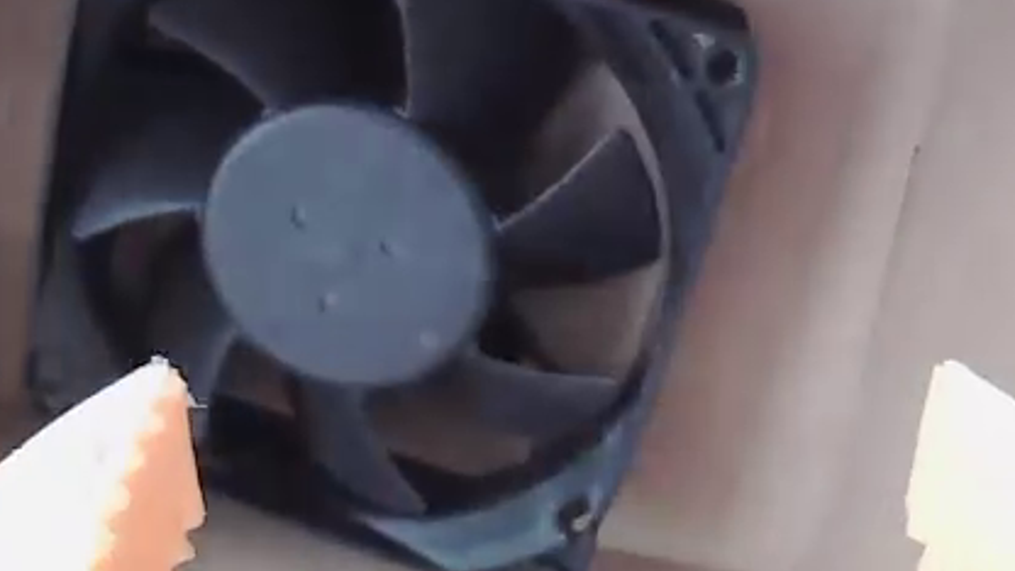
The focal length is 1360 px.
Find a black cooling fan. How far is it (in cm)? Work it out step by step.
Location: (381, 264)
Endpoints: (62, 114), (675, 318)
Size in the image = √((675 − 62)² + (318 − 114)²) = 646 px
Physical size ≈ 9.7 cm
Depth = focal length × physical size / size in the image = 1360 × 9.7 / 646 = 20.4 cm
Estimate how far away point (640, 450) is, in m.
0.228
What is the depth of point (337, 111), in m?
0.185
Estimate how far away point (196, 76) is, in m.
0.197
